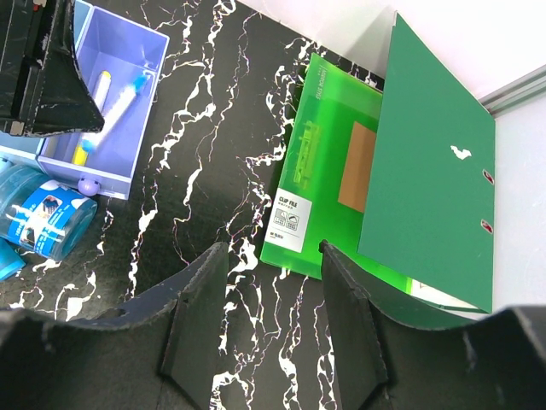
Question: 20 cm — is the surface at <314, 312> closer than that to the camera? Write 1 for yes and 0 for no.
Answer: 0

Question: How far back from the lens is the surface at <349, 68>?
Answer: roughly 54.4 cm

Question: Please tell me the depth of the surface at <485, 77> as seen from the camera.
Answer: roughly 52.0 cm

Question: Check which of the surface at <264, 275> and the surface at <110, 249> is farther from the camera.
Answer: the surface at <264, 275>

